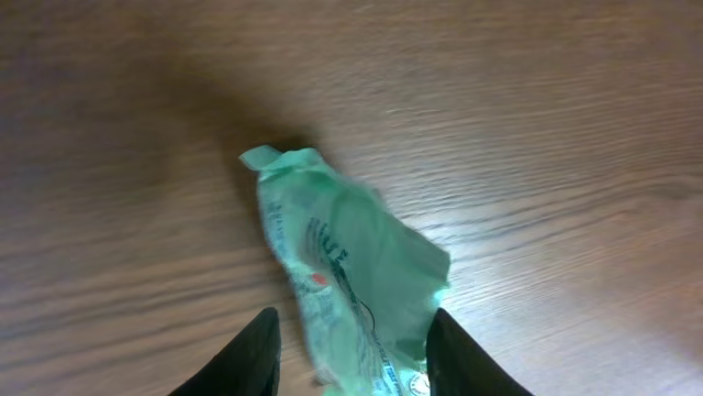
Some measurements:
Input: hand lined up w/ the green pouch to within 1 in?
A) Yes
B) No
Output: A
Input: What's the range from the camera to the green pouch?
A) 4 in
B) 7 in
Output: A
